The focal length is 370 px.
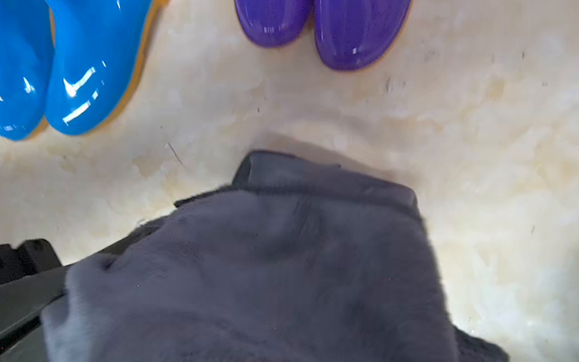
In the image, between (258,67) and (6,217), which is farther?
(6,217)

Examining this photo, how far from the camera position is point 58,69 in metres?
0.369

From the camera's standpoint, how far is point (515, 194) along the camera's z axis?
1.169ft

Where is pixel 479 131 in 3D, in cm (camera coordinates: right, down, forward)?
(16.4, -4.0, 36.3)

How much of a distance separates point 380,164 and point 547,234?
0.478ft

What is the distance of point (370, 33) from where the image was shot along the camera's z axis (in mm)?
337

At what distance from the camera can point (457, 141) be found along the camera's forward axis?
0.365 metres

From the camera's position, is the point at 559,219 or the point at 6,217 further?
the point at 6,217

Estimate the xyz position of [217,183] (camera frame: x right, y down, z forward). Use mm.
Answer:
(-82, 3, 401)

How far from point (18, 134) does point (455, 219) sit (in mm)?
489

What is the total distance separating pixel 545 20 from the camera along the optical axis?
1.177ft

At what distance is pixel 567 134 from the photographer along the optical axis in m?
0.353

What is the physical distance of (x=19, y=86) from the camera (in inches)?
15.62

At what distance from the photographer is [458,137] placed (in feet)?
1.199

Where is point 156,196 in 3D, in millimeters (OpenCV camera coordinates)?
(-157, 17, 413)

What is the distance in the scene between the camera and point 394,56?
37.7cm

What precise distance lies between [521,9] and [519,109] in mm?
81

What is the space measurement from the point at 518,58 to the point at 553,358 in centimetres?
24.2

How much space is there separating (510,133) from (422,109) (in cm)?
7.3

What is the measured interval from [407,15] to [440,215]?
0.176 m

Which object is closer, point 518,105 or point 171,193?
point 518,105
